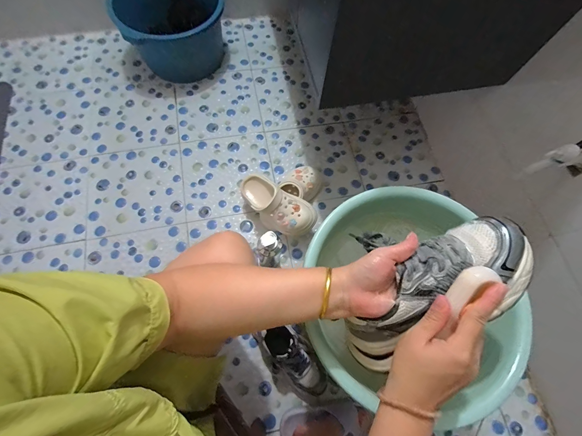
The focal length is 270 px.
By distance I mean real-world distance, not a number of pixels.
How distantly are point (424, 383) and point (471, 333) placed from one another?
0.210ft

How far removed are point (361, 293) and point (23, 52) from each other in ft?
4.114

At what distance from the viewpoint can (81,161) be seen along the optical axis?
892 millimetres

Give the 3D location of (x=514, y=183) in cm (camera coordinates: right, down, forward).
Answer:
(57.9, -9.1, 70.2)

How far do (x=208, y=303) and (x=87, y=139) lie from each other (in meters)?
0.986

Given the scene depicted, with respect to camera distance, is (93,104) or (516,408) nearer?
(516,408)

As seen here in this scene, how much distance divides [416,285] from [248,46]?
3.775 feet

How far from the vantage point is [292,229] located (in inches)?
28.89

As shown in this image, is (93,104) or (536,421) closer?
(536,421)

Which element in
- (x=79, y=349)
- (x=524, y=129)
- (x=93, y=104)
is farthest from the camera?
(x=93, y=104)

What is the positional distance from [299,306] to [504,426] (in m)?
0.817

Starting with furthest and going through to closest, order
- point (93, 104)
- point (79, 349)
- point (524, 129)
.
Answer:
point (93, 104) → point (524, 129) → point (79, 349)

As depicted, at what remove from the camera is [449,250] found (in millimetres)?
312

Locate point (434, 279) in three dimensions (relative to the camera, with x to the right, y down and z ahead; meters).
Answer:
(0.160, 0.069, 0.302)

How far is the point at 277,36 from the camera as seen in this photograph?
1.133 m

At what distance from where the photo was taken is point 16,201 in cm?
82.6

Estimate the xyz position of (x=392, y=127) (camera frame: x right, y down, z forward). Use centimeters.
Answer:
(37.6, -33.8, 100.7)

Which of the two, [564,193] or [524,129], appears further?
[524,129]

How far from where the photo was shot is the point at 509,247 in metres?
0.301

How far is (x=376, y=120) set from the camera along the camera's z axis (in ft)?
3.322

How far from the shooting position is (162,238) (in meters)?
0.827

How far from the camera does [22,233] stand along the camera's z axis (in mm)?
825

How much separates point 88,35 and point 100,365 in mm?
1187
